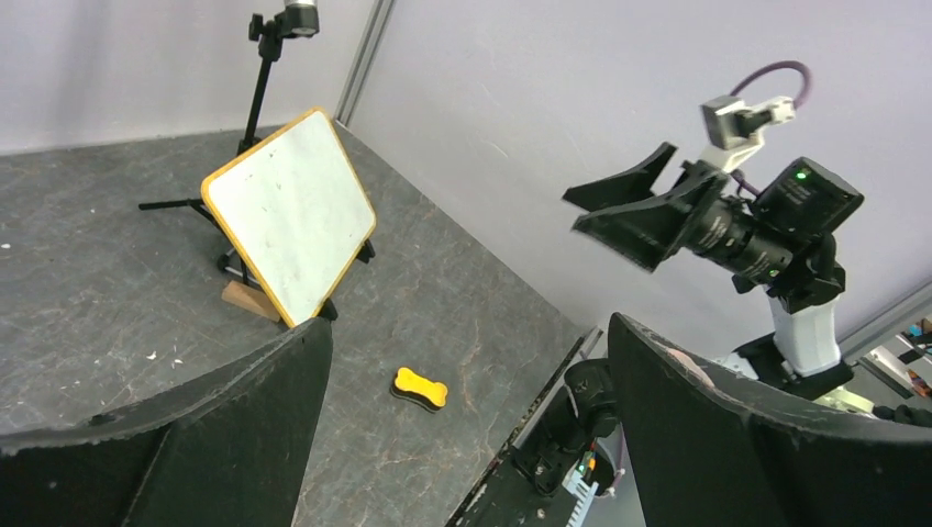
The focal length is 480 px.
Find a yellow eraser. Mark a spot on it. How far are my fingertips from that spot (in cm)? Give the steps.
Where the fingertips would meet: at (466, 324), depth ≈ 14.9 cm
Yellow eraser: at (409, 384), depth ≈ 61.4 cm
Forward = object depth − fingertip depth = 61.4 − 14.9 = 46.5 cm
Right of the fingertips ≈ -8.1 cm
Down from the fingertips ≈ 13.7 cm
Distance = √(forward² + right² + down²) = √(46.5² + (-8.1)² + 13.7²) = 49.1 cm
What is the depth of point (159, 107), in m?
0.74
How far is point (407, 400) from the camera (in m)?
0.62
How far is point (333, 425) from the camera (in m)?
0.55
